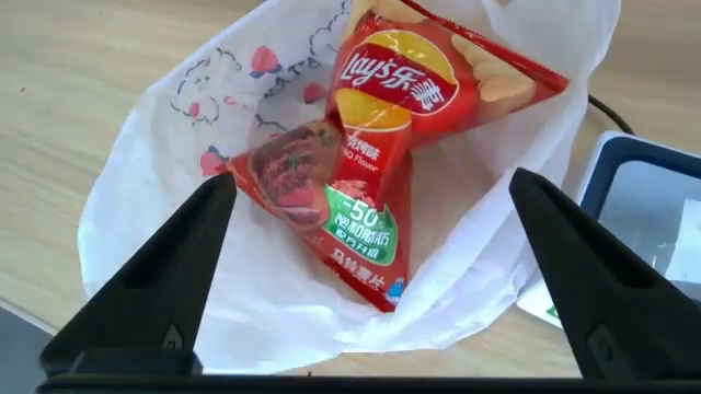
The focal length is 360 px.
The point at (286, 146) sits 236 millimetres from the camera.
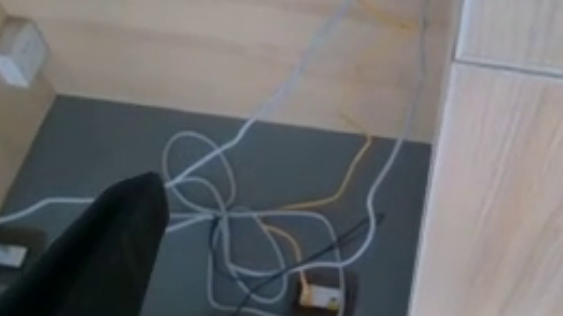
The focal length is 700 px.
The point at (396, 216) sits 1144 millimetres from the camera.
